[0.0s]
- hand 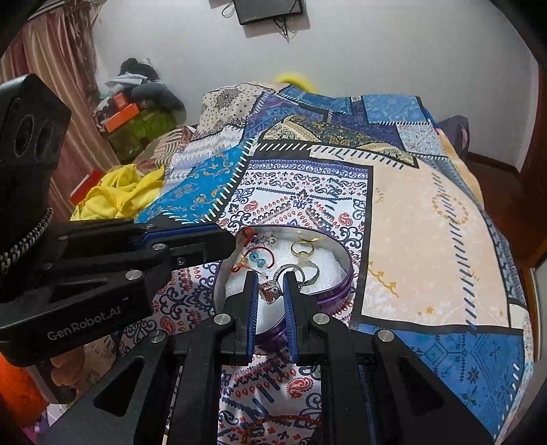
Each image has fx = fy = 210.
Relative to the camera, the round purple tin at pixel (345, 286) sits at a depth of 13 cm.
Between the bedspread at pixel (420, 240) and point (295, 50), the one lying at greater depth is point (295, 50).
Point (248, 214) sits 24 cm from the camera.
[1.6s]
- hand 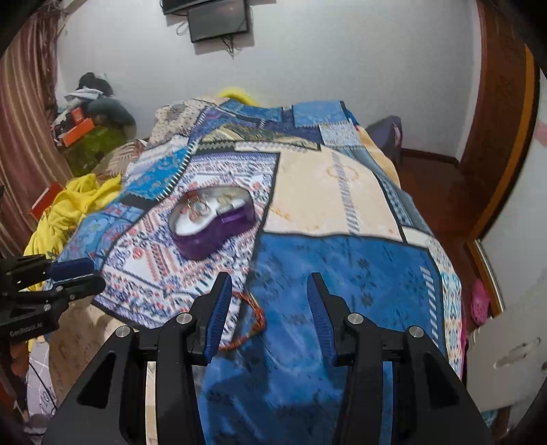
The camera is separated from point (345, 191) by 28 cm.
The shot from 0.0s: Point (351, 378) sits 5 cm from the camera.
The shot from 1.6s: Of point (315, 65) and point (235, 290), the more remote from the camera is point (315, 65).
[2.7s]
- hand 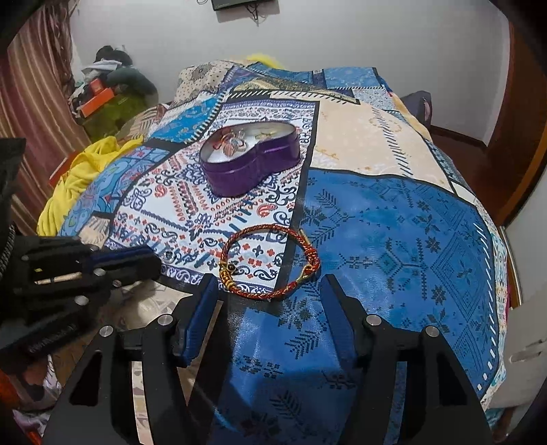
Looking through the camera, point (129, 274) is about 11 cm away.
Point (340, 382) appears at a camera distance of 9 cm.
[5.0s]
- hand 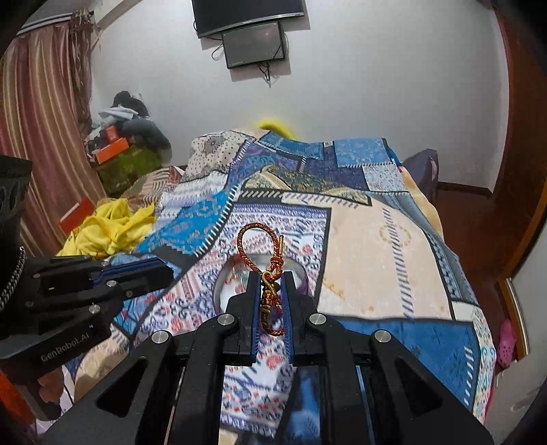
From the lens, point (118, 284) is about 10 cm away.
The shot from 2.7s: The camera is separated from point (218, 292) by 12 cm.
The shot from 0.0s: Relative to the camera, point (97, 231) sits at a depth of 10 cm.
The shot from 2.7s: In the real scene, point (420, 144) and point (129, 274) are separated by 35 cm, point to point.
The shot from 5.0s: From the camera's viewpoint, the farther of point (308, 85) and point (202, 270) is point (308, 85).
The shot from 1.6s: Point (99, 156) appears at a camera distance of 101 cm.
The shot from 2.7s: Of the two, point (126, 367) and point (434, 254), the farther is point (434, 254).
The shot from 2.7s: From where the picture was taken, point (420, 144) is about 22 cm away.
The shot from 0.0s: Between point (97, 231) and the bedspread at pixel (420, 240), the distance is 26 cm.
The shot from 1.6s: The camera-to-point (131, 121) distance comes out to 138 cm.
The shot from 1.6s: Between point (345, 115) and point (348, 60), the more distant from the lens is point (348, 60).
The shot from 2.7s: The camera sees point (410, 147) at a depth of 21 cm.
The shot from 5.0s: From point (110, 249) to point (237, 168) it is 48 cm.
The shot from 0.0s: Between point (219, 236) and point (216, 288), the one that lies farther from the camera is point (216, 288).
